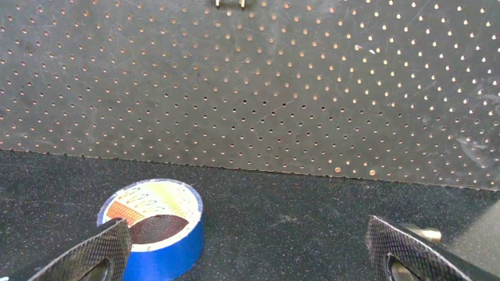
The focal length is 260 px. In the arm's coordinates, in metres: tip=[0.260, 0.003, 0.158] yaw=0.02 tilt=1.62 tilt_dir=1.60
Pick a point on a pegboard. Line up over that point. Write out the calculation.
Pegboard: at (332, 88)
Going straight down, the gripper lands: below the picture
Error right in the picture ≈ 0.089 m
Error up in the picture ≈ 0.248 m
Picture right, in the arm's axes = (cos(yaw), sin(yaw)) = (cos(0.02), sin(0.02)) = (1.000, 0.020)
Picture up, in the arm's axes = (-sin(yaw), cos(yaw)) = (-0.020, 1.000)
Move = error right · picture right + error up · picture up = 0.089 · (1.000, 0.020) + 0.248 · (-0.020, 1.000) = (0.084, 0.250) m
New position = tip + move = (0.260, 0.003) + (0.084, 0.250) = (0.344, 0.253) m
Length of the move = √(0.084² + 0.250²) = 0.264 m
Lined up to begin with (within 0.02 m)? 0.264 ≥ 0.02, so no
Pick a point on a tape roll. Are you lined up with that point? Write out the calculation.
Tape roll: at (158, 204)
Going straight down, the gripper lands: below the picture
Error right in the picture ≈ -0.102 m
Error up in the picture ≈ 0.134 m
Picture right, in the arm's axes = (cos(yaw), sin(yaw)) = (cos(0.02), sin(0.02)) = (1.000, 0.020)
Picture up, in the arm's axes = (-sin(yaw), cos(yaw)) = (-0.020, 1.000)
Move = error right · picture right + error up · picture up = -0.102 · (1.000, 0.020) + 0.134 · (-0.020, 1.000) = (-0.105, 0.132) m
New position = tip + move = (0.260, 0.003) + (-0.105, 0.132) = (0.155, 0.135) m
Length of the move = √((-0.105)² + 0.132²) = 0.169 m
Lined up (within 0.02 m)? 0.169 ≥ 0.02, so no
